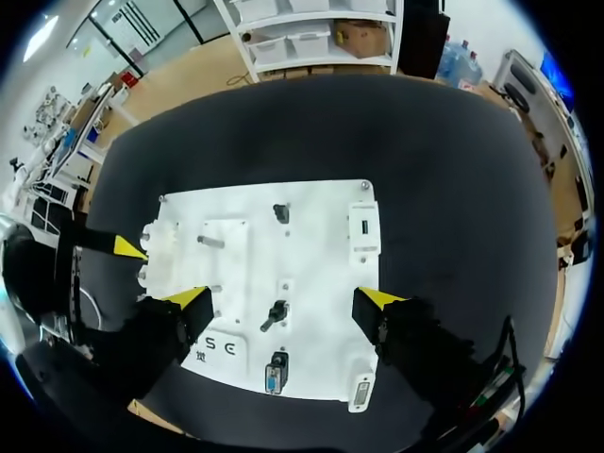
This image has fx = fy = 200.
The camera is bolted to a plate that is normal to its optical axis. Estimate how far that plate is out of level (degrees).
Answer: 16°
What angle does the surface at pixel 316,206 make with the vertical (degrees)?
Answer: 89°
